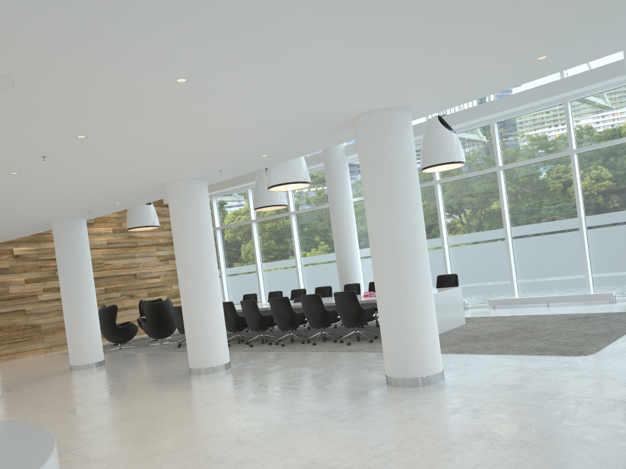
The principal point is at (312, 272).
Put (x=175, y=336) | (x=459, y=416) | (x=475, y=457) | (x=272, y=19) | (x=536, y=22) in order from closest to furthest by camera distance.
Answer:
(x=272, y=19) → (x=475, y=457) → (x=536, y=22) → (x=459, y=416) → (x=175, y=336)

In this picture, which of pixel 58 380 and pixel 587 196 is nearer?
pixel 58 380

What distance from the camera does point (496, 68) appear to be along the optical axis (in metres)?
5.09

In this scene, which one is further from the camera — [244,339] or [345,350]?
[244,339]

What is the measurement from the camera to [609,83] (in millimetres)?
10551

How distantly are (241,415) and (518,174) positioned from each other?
915 cm

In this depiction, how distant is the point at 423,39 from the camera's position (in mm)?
4197

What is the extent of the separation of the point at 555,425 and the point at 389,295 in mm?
2318

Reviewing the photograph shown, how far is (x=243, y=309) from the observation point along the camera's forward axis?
1112 centimetres

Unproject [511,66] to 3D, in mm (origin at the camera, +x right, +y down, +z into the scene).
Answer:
(1876, -1936, 5110)

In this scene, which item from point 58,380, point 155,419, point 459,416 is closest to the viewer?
point 459,416

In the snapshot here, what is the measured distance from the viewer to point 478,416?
469 cm

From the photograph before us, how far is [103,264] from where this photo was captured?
16841mm

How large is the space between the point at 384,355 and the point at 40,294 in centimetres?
1245

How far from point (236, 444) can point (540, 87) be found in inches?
389

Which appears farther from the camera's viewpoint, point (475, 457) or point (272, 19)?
point (475, 457)

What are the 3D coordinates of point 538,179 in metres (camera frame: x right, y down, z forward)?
(4.93, -2.02, 11.87)

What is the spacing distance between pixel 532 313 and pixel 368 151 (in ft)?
20.9

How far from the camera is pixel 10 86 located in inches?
160

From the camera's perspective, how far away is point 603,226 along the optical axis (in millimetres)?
11082

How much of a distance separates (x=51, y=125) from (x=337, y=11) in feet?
10.1

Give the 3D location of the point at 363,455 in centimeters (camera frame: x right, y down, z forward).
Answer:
(38, 139, 410)

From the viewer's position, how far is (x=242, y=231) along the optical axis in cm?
1766
